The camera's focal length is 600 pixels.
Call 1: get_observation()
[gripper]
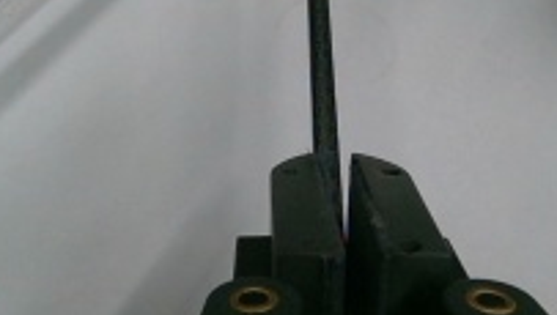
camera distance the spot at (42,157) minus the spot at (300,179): 0.062 metres.
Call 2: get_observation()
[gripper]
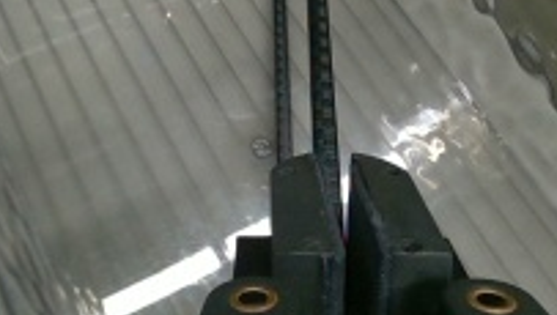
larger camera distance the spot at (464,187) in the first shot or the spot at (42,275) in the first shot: The spot at (464,187) in the first shot.
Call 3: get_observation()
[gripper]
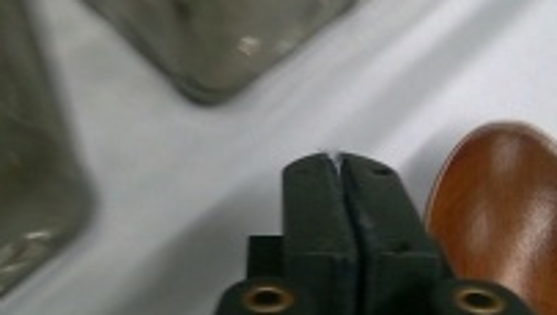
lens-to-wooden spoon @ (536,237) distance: 0.097 metres.
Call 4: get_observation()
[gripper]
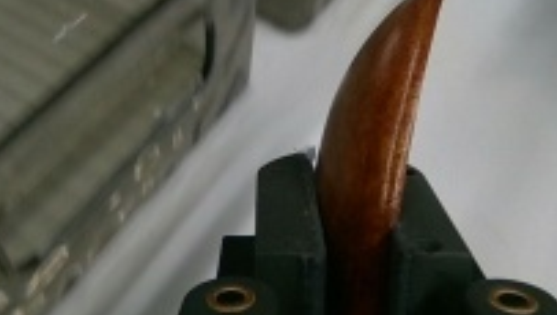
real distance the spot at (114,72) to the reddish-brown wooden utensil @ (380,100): 0.076 metres.
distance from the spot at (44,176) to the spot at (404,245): 0.088 metres.
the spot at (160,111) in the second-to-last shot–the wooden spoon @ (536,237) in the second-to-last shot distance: 0.084 metres.
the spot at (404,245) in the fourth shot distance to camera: 0.077 metres.
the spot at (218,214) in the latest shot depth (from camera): 0.200 metres.
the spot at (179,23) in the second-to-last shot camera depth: 0.117 metres.
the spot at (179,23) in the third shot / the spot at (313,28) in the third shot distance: 0.040 metres.
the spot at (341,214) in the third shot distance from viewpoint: 0.083 metres.
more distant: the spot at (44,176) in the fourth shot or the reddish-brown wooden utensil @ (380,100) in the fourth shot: The spot at (44,176) in the fourth shot.
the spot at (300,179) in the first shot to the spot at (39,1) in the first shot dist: 0.131 metres.
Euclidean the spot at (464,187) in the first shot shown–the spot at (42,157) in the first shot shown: 0.118 metres.
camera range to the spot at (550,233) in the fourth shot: 0.209 metres.
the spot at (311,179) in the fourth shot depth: 0.097 metres.
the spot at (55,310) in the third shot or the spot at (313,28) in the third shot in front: The spot at (55,310) in the third shot.
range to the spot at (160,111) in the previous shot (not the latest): 0.138 metres.
